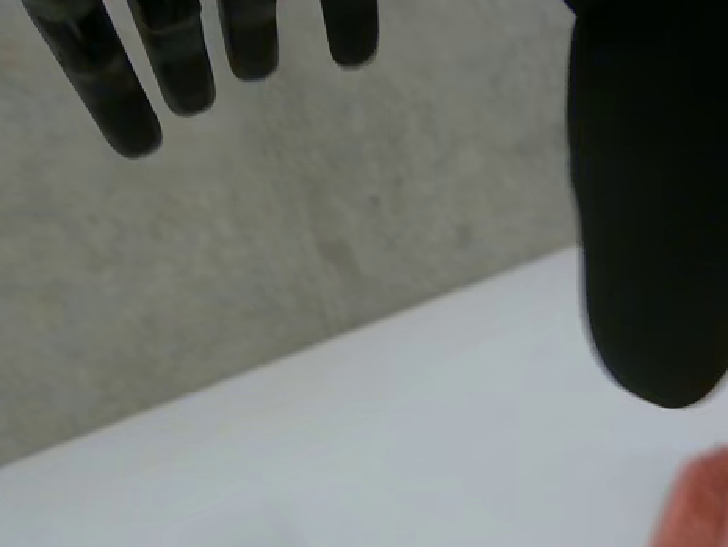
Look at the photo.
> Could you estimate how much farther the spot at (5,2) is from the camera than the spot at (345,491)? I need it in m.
Around 0.12 m deeper.
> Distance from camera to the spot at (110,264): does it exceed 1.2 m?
No
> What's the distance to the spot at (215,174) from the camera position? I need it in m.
Looks like 0.71 m.
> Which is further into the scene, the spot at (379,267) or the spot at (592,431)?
Farther: the spot at (379,267)
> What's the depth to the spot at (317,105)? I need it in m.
That's 0.74 m.
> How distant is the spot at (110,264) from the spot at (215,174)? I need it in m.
About 0.15 m, straight-line.
